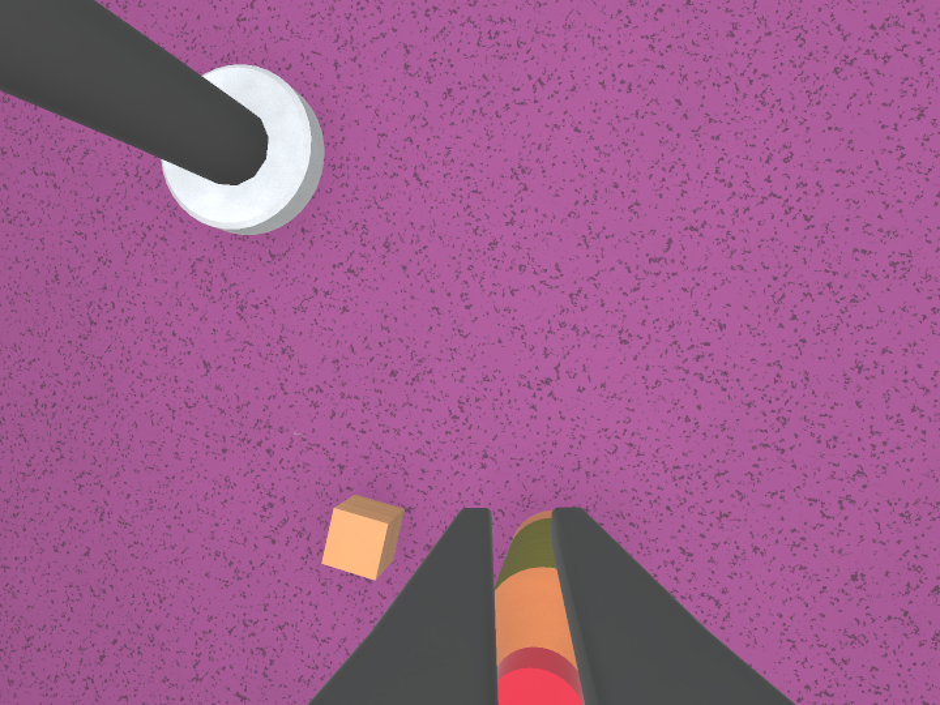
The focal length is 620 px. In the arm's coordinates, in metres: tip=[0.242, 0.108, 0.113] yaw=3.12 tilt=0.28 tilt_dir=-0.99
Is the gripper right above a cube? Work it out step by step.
Cube: pixel (363, 537)
Where the gripper would land: (560, 413)
Gap right in the picture ~ -0.098 m
Gap up in the picture ~ -0.060 m
Picture right, in the arm's axes = (cos(yaw), sin(yaw)) = (cos(3.12), sin(3.12)) = (-1.000, 0.022)
Picture up, in the arm's axes = (-sin(yaw), cos(yaw)) = (-0.022, -1.000)
Move = gap right * picture right + gap up * picture up = -0.098 * (-1.000, 0.022) + (-0.060) * (-0.022, -1.000) = (0.099, 0.058) m
Goal = tip + move = (0.242, 0.108) + (0.099, 0.058) = (0.341, 0.166) m
Length of the move = sqrt(0.099**2 + 0.058**2) = 0.115 m
Lined up (within 0.02 m)? 0.115 >= 0.02, so no
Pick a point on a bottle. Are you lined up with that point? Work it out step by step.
Bottle: pixel (533, 623)
Where the gripper would land: (560, 413)
Gap right in the picture ~ -0.005 m
Gap up in the picture ~ -0.058 m
Picture right, in the arm's axes = (cos(yaw), sin(yaw)) = (cos(3.12), sin(3.12)) = (-1.000, 0.022)
Picture up, in the arm's axes = (-sin(yaw), cos(yaw)) = (-0.022, -1.000)
Move = gap right * picture right + gap up * picture up = -0.005 * (-1.000, 0.022) + (-0.058) * (-0.022, -1.000) = (0.006, 0.058) m
Goal = tip + move = (0.242, 0.108) + (0.006, 0.058) = (0.248, 0.166) m
Length of the move = sqrt(0.006**2 + 0.058**2) = 0.058 m
Lined up (within 0.02 m)? 0.058 >= 0.02, so no
